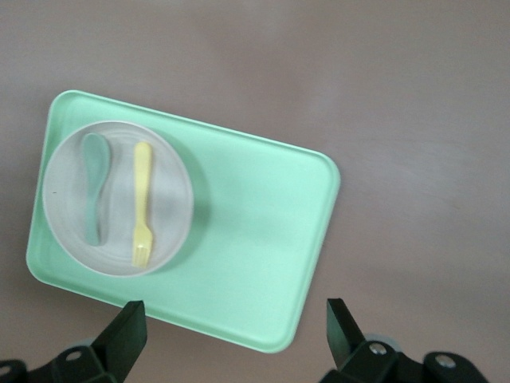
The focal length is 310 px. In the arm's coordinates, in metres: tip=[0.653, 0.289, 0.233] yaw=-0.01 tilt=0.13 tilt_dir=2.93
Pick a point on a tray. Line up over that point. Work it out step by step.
Tray: at (234, 285)
Where the gripper would land: (270, 224)
Gap right in the image ≈ -0.047 m
Gap up in the image ≈ -0.081 m
Image right, in the arm's axes = (cos(yaw), sin(yaw)) = (cos(-0.01), sin(-0.01)) = (1.000, -0.010)
Image up, in the arm's axes = (-sin(yaw), cos(yaw)) = (0.010, 1.000)
Move = gap right × image right + gap up × image up = -0.047 × (1.000, -0.010) + (-0.081) × (0.010, 1.000) = (-0.048, -0.081) m
Target = tip + move = (0.653, 0.289) + (-0.048, -0.081) = (0.605, 0.208) m
Length of the move = √((-0.048)² + (-0.081)²) = 0.094 m
Lined up before the move (within 0.02 m)? 0.094 ≥ 0.02, so no
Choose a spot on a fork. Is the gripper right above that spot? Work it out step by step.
Fork: at (142, 234)
Where the gripper would land: (270, 224)
Gap right in the image ≈ -0.166 m
Gap up in the image ≈ -0.014 m
Image right, in the arm's axes = (cos(yaw), sin(yaw)) = (cos(-0.01), sin(-0.01)) = (1.000, -0.010)
Image up, in the arm's axes = (-sin(yaw), cos(yaw)) = (0.010, 1.000)
Move = gap right × image right + gap up × image up = -0.166 × (1.000, -0.010) + (-0.014) × (0.010, 1.000) = (-0.166, -0.012) m
Target = tip + move = (0.653, 0.289) + (-0.166, -0.012) = (0.487, 0.277) m
Length of the move = √((-0.166)² + (-0.012)²) = 0.166 m
Lined up (within 0.02 m)? 0.166 ≥ 0.02, so no
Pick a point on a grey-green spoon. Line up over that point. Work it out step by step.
Grey-green spoon: at (94, 147)
Where the gripper would land: (270, 224)
Gap right in the image ≈ -0.214 m
Gap up in the image ≈ 0.100 m
Image right, in the arm's axes = (cos(yaw), sin(yaw)) = (cos(-0.01), sin(-0.01)) = (1.000, -0.010)
Image up, in the arm's axes = (-sin(yaw), cos(yaw)) = (0.010, 1.000)
Move = gap right × image right + gap up × image up = -0.214 × (1.000, -0.010) + 0.100 × (0.010, 1.000) = (-0.213, 0.102) m
Target = tip + move = (0.653, 0.289) + (-0.213, 0.102) = (0.440, 0.391) m
Length of the move = √((-0.213)² + 0.102²) = 0.236 m
Lined up before the move (within 0.02 m)? 0.236 ≥ 0.02, so no
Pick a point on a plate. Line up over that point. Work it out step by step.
Plate: at (64, 183)
Where the gripper would land: (270, 224)
Gap right in the image ≈ -0.266 m
Gap up in the image ≈ 0.054 m
Image right, in the arm's axes = (cos(yaw), sin(yaw)) = (cos(-0.01), sin(-0.01)) = (1.000, -0.010)
Image up, in the arm's axes = (-sin(yaw), cos(yaw)) = (0.010, 1.000)
Move = gap right × image right + gap up × image up = -0.266 × (1.000, -0.010) + 0.054 × (0.010, 1.000) = (-0.265, 0.057) m
Target = tip + move = (0.653, 0.289) + (-0.265, 0.057) = (0.388, 0.346) m
Length of the move = √((-0.265)² + 0.057²) = 0.271 m
Lined up before the move (within 0.02 m)? 0.271 ≥ 0.02, so no
